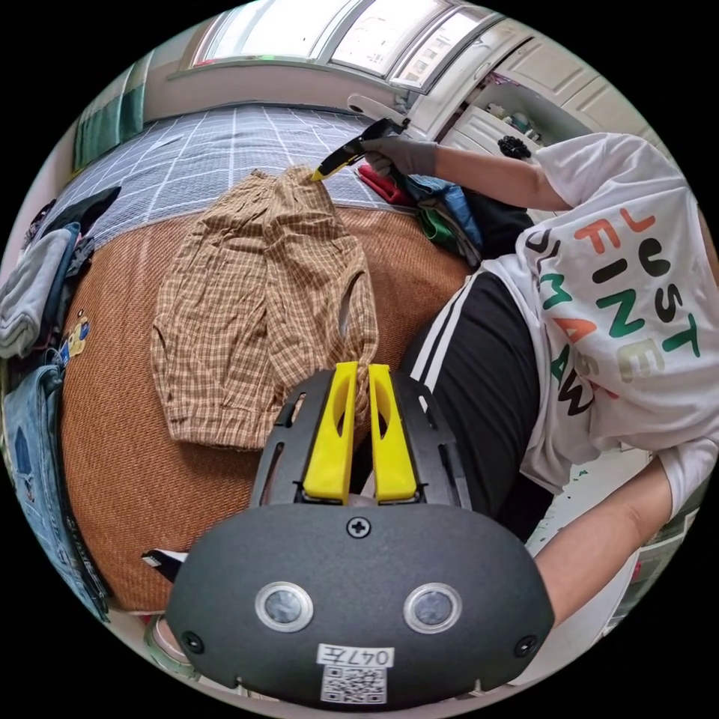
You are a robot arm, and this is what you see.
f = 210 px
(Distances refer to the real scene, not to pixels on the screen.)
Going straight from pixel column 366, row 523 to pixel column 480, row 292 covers 33 centimetres.
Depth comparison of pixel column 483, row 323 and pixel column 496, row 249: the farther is pixel column 496, row 249.
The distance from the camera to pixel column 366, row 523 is 5 centimetres.
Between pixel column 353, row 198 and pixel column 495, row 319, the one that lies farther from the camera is pixel column 353, row 198.
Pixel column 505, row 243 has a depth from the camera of 50 centimetres.
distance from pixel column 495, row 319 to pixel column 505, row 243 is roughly 48 centimetres
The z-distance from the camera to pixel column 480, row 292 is 28 centimetres.
